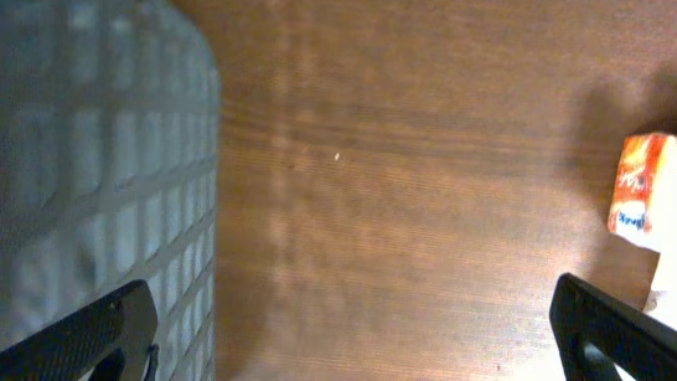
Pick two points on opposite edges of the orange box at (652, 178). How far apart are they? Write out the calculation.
Physical span ≈ 7.6 cm
Edge pixels: (632, 241), (667, 136)
Span in the image = √((667 - 632)² + (241 - 136)²) = 111 px
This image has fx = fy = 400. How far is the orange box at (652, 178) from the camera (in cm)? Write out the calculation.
Depth = focal length × physical span / span in the image = 400 × 7.6 / 111 = 27.4 cm
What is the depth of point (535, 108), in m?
0.313
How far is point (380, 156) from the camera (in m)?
0.320
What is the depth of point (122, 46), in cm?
16.0
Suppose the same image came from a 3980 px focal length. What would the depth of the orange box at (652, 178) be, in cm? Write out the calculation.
Depth = focal length × physical span / span in the image = 3980 × 7.6 / 111 = 272.5 cm
